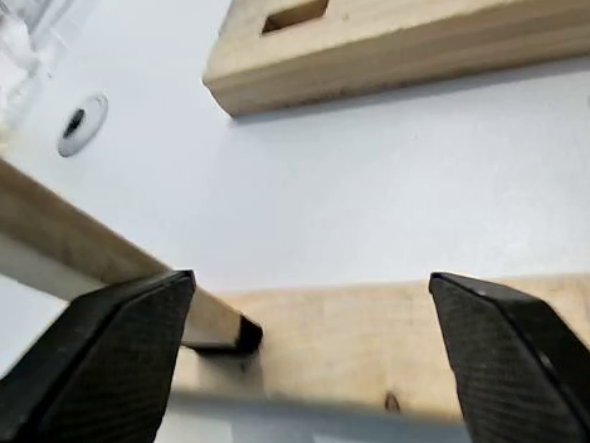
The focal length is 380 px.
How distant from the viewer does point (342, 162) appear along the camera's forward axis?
16.0cm

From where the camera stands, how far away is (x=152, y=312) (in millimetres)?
74

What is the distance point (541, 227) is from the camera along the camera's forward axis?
11.1cm

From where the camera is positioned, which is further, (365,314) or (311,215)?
(311,215)

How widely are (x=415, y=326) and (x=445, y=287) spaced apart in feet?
0.09

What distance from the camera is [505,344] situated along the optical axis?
0.06m

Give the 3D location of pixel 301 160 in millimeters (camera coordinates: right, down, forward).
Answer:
(3, -27, 172)

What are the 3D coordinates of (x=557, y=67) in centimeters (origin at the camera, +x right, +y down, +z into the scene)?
(9.0, -5.2, 13.3)

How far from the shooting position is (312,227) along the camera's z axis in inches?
5.96

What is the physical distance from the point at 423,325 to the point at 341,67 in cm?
11.4

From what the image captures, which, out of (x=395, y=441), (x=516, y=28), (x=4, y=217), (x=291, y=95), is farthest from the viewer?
(x=291, y=95)

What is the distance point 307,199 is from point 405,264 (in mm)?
53

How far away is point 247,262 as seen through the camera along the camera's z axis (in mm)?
159

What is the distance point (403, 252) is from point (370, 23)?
9.3 cm

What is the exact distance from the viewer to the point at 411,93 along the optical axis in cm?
16.0

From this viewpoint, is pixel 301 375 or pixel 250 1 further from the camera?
pixel 250 1

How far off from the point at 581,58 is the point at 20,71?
534 mm

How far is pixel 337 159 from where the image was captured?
0.533 ft

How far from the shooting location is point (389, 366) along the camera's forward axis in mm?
107

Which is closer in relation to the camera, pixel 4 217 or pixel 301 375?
pixel 4 217

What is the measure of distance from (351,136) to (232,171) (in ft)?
0.20

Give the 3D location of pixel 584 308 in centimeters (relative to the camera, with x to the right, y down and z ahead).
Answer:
(7.4, 2.2, 9.4)

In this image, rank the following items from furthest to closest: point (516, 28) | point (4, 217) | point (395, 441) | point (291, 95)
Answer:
point (291, 95) → point (516, 28) → point (395, 441) → point (4, 217)
